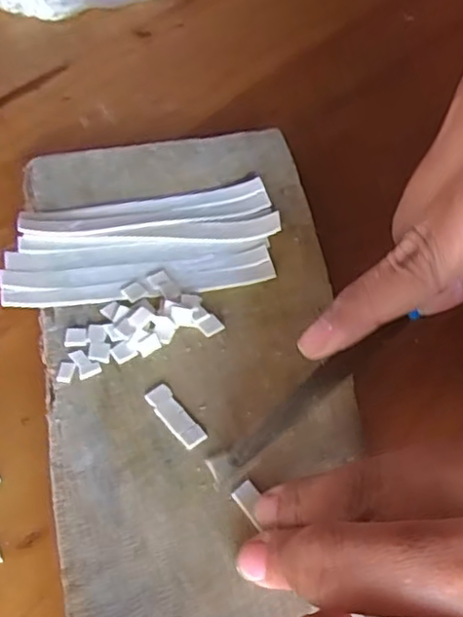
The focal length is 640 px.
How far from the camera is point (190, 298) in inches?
9.16

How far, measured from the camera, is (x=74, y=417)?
0.670 ft

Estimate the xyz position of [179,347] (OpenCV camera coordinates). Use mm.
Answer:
(-17, 15, 222)

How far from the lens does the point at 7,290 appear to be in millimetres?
232

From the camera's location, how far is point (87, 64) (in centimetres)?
35.3

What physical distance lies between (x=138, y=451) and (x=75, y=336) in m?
0.050

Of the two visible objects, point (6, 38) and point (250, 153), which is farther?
point (6, 38)

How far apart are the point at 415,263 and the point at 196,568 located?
107 mm

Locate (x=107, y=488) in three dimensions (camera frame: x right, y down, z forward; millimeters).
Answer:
(-37, 54, 188)

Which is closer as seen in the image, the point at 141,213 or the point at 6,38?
the point at 141,213

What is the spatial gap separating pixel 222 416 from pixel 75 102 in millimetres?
193

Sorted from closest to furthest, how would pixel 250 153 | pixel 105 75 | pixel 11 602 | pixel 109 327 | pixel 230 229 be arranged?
pixel 11 602 → pixel 109 327 → pixel 230 229 → pixel 250 153 → pixel 105 75

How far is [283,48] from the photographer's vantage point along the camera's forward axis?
13.95 inches

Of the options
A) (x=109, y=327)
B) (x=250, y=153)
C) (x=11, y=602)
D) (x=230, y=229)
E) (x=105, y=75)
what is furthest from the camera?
(x=105, y=75)

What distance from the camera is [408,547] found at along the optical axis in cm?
11.7

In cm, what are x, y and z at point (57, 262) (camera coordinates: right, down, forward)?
(-6.1, -1.4, 24.4)

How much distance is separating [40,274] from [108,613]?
0.123m

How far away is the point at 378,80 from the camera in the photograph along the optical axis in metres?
0.346

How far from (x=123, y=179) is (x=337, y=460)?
146mm

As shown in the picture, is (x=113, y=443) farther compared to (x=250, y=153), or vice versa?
(x=250, y=153)

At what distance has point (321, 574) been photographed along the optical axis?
0.402ft

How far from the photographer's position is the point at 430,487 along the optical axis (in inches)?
5.12

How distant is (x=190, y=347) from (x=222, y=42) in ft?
0.665
